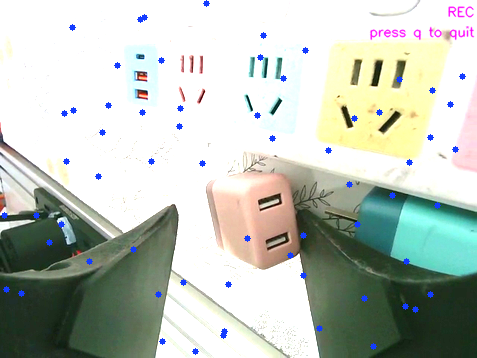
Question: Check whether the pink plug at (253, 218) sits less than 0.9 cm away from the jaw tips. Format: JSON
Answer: {"value": false}

